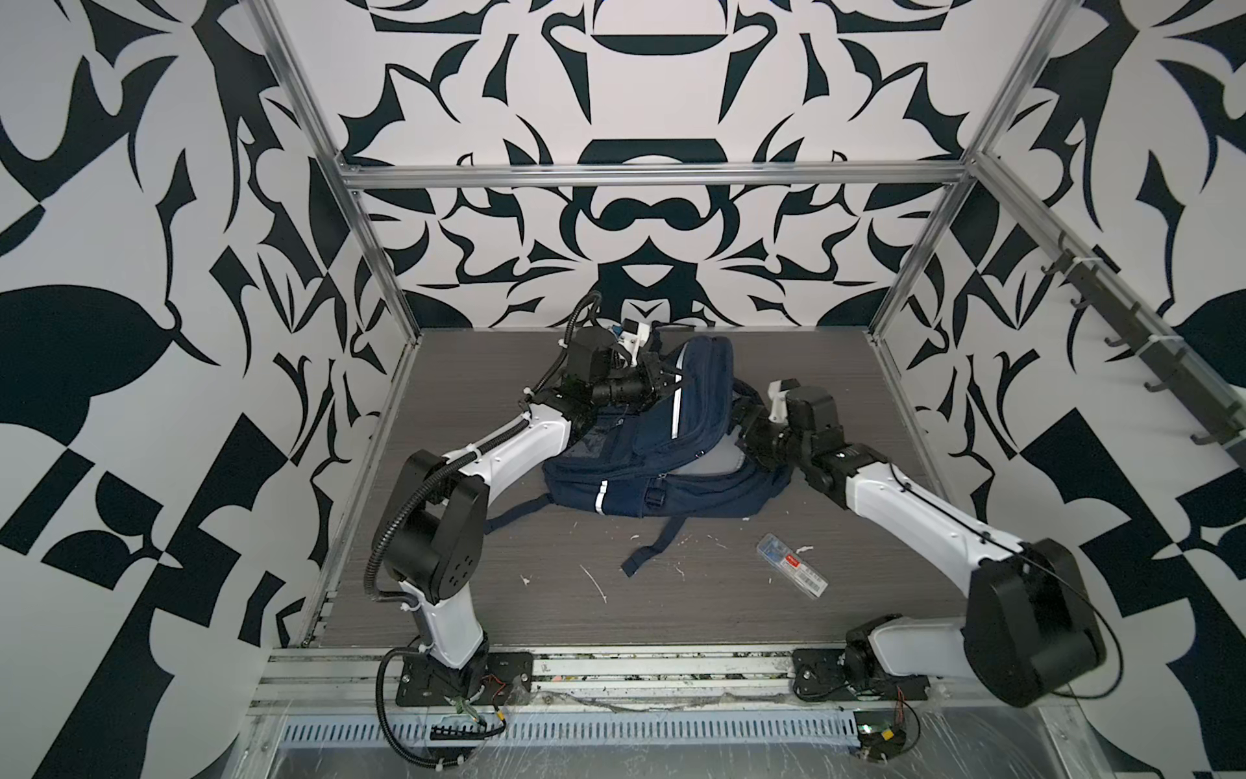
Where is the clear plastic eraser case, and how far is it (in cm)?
(770, 546), 87.9 cm
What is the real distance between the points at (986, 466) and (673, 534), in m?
0.60
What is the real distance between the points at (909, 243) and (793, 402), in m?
0.67
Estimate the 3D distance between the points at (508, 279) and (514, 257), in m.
0.07
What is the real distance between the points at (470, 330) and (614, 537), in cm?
68.1
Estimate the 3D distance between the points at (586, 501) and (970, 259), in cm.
88.0
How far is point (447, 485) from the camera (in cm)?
51.3
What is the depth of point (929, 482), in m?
0.99
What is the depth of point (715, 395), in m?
0.81
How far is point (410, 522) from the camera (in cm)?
48.7
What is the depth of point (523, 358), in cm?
70.6
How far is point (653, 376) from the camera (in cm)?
74.6
